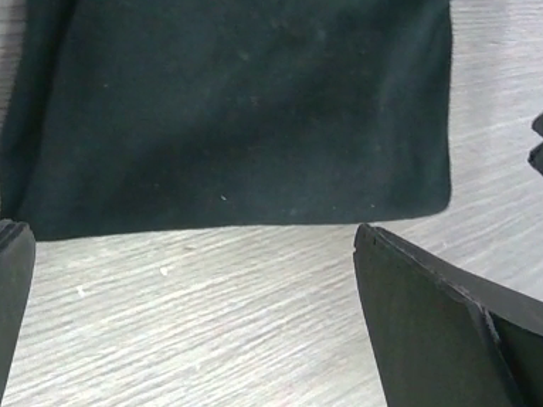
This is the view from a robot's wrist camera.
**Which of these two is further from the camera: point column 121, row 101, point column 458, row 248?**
Point column 458, row 248.

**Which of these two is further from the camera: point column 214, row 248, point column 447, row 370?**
Point column 214, row 248.

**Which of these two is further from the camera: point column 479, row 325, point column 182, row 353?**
Point column 182, row 353.

